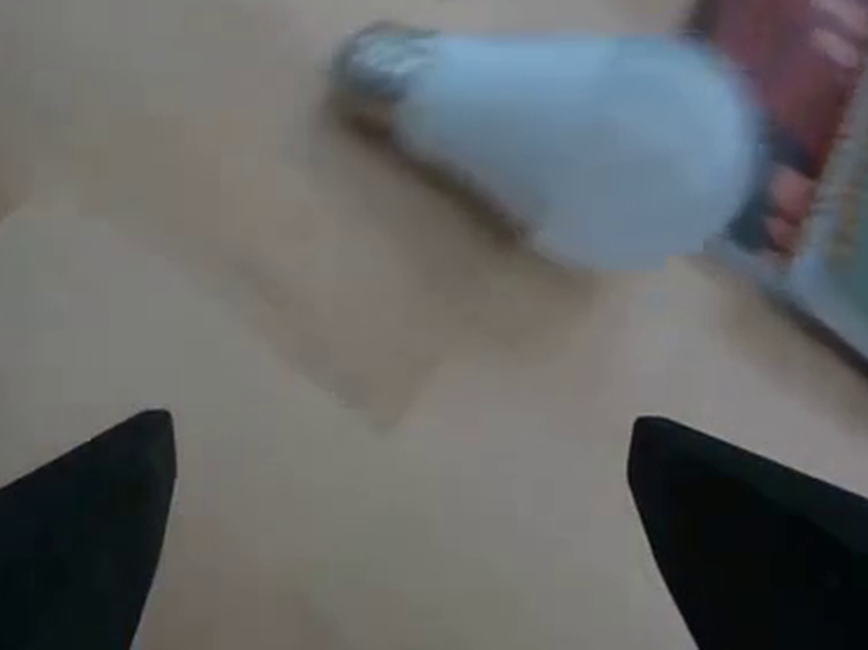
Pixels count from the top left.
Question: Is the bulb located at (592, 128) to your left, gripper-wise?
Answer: no

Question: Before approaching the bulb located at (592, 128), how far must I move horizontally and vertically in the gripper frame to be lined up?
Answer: right 1.8 inches / up 1.3 inches

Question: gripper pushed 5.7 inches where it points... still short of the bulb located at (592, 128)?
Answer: no

